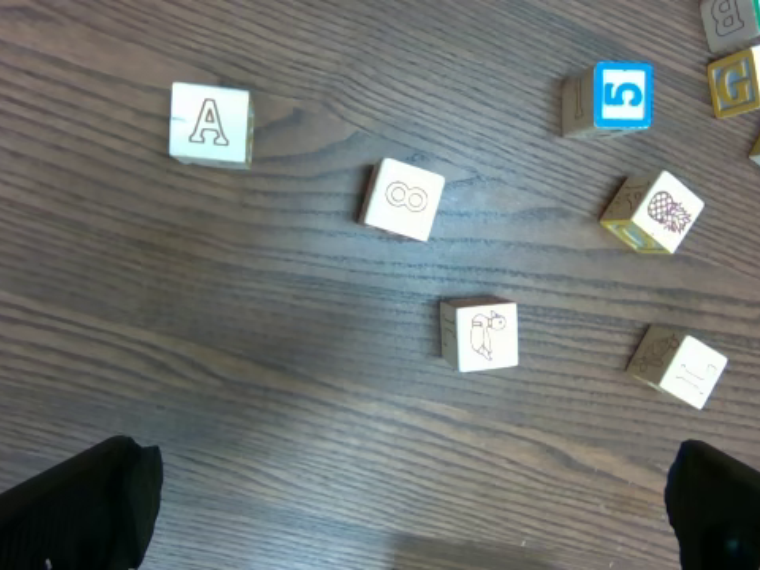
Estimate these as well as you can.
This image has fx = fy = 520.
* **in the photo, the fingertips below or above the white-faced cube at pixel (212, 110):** below
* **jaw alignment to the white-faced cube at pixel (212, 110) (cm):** left: 7; up: 4
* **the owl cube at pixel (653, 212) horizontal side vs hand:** right
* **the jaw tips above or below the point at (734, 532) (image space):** above
